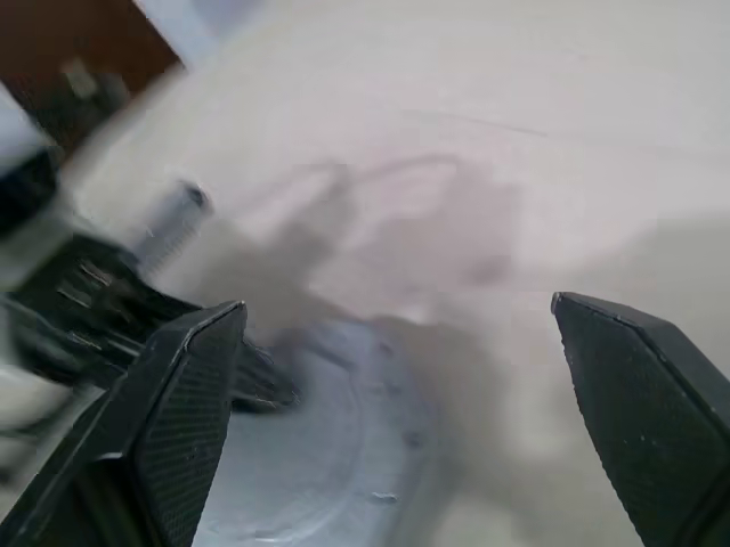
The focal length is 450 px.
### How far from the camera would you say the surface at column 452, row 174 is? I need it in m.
0.230 m

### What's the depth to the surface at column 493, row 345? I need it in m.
0.163 m

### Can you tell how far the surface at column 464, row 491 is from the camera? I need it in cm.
13.7 cm

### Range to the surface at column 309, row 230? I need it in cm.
25.6 cm

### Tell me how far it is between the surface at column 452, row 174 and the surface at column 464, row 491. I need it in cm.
15.1 cm

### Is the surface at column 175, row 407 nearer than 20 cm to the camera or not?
Yep

